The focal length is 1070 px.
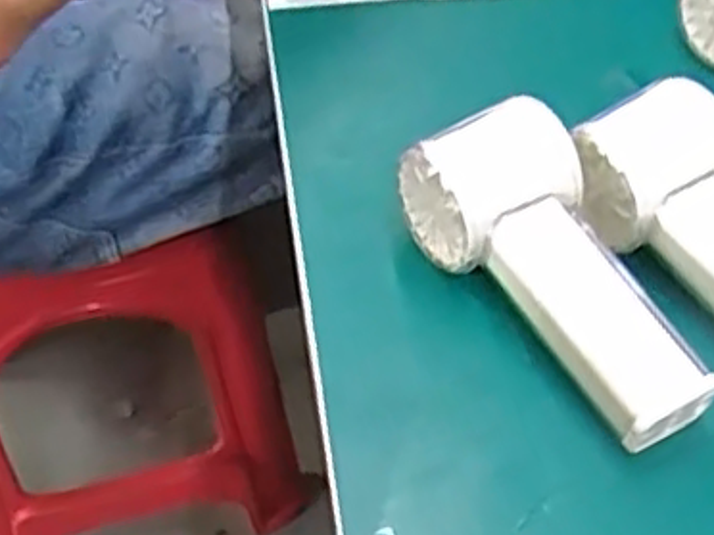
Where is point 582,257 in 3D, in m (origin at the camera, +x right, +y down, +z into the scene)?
(0.088, -0.004, 0.420)

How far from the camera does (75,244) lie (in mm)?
785

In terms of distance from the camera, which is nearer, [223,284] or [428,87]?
[428,87]

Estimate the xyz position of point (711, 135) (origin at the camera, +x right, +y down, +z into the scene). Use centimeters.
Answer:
(14.4, -5.3, 43.8)

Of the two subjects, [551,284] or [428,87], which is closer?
[551,284]

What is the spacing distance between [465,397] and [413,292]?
0.065 meters

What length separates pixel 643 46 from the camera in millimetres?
561

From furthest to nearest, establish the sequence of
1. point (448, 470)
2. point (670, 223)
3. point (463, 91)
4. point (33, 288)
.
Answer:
point (33, 288)
point (463, 91)
point (670, 223)
point (448, 470)

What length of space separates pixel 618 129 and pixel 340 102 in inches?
6.35

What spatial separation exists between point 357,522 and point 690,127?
209mm

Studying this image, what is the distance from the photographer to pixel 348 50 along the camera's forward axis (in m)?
0.573

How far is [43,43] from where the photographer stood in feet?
2.285

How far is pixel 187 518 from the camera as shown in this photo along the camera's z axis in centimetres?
115.3

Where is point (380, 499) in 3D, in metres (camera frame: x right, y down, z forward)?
(0.009, 0.085, 0.386)

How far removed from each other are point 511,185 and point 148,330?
0.999 m

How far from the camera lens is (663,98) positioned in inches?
17.70

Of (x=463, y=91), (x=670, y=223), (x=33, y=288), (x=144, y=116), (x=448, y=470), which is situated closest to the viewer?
(x=448, y=470)

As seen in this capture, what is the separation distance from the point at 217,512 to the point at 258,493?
0.241 feet

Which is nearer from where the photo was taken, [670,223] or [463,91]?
[670,223]

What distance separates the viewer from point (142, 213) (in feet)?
2.585

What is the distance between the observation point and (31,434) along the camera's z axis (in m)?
1.201

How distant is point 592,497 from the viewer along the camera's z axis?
0.390 meters

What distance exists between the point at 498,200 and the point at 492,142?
26mm
